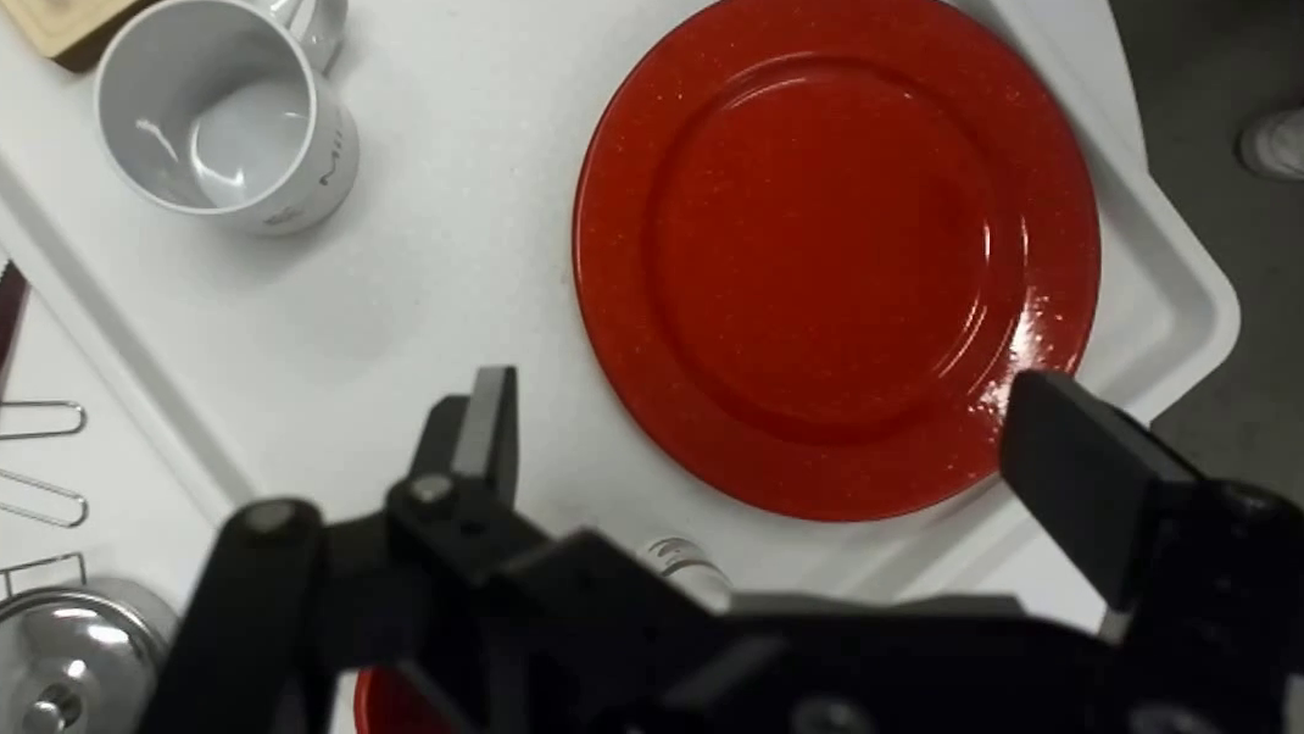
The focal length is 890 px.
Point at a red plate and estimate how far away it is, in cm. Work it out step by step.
Location: (834, 238)
Endpoints: (670, 454), (995, 36)
Span in pixels = sqrt((995 - 670)^2 + (454 - 36)^2) = 529 px
True span: about 26.1 cm
Distance from the camera = focal length * true span / span in pixels = 890 * 26.1 / 529 = 43.9 cm
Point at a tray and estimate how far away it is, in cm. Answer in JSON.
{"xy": [280, 348], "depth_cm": 43.2}
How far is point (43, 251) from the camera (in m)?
0.401
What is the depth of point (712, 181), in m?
0.443
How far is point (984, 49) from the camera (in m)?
0.444
